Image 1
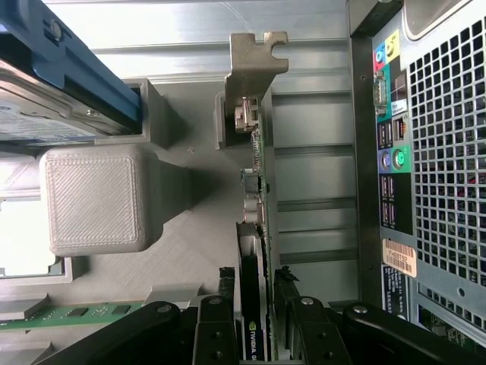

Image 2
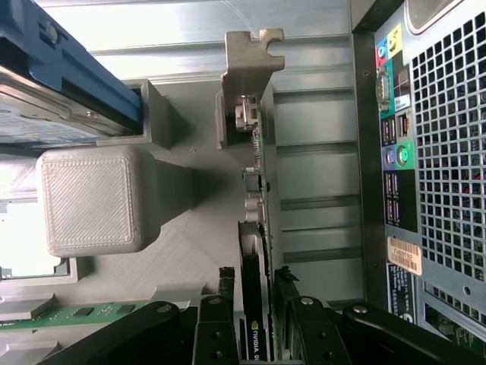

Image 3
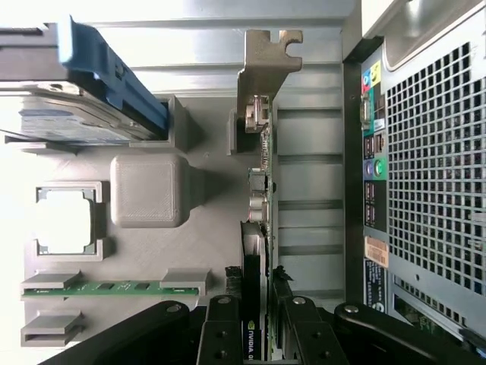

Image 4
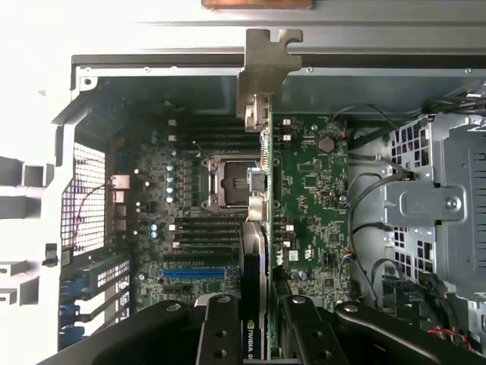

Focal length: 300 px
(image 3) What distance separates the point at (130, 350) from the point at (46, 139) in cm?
approximately 18.8 centimeters

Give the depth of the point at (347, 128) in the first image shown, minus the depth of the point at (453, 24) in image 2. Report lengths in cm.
9.1 centimeters

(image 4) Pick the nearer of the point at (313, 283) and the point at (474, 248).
the point at (474, 248)

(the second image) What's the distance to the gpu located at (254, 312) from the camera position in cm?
approximately 14.4 centimeters

